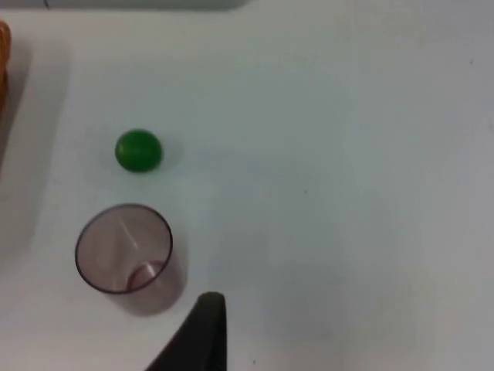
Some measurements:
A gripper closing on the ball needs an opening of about 2 inches.
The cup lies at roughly 16 inches from the camera.
